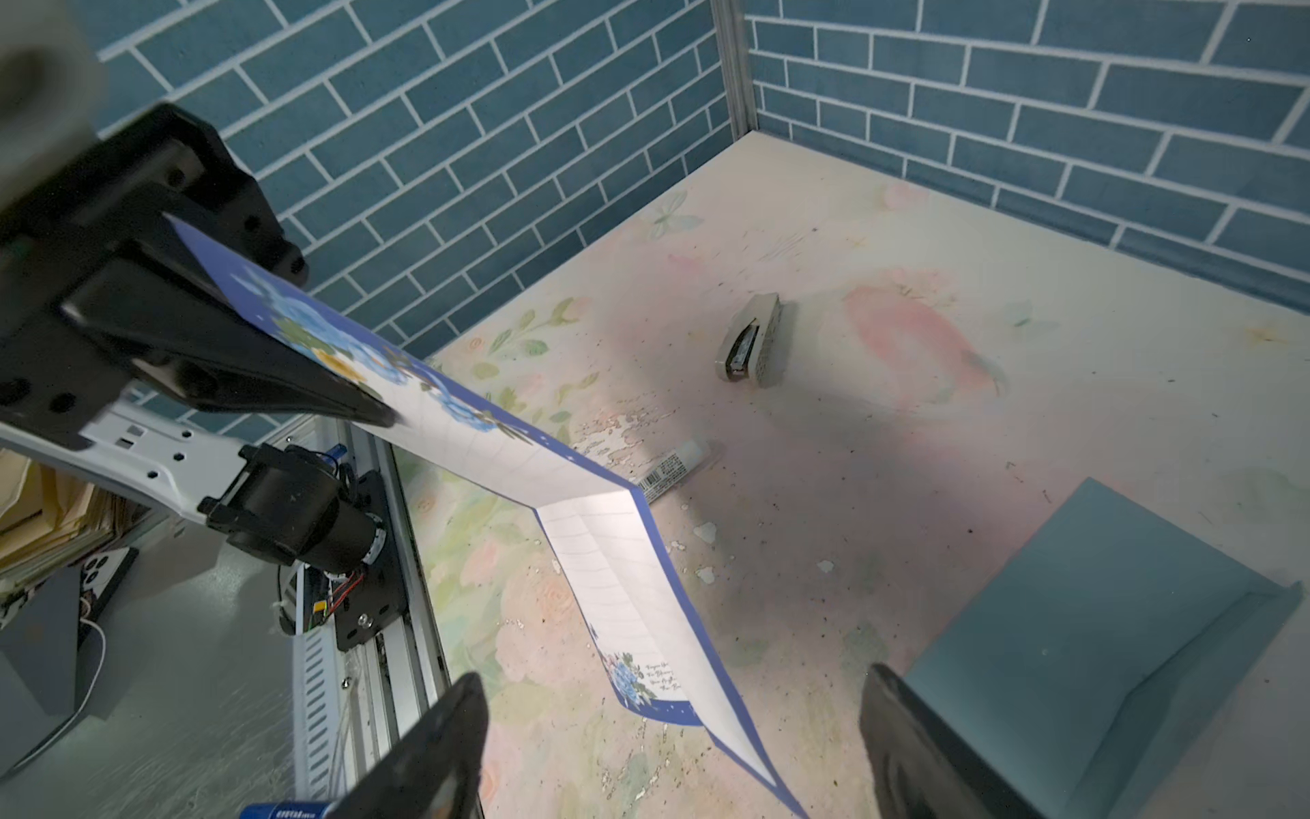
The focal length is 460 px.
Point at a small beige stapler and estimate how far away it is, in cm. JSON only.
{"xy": [744, 351], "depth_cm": 47.5}
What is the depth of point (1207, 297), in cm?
38.7
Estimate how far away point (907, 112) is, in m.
0.565
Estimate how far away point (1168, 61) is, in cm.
36.1
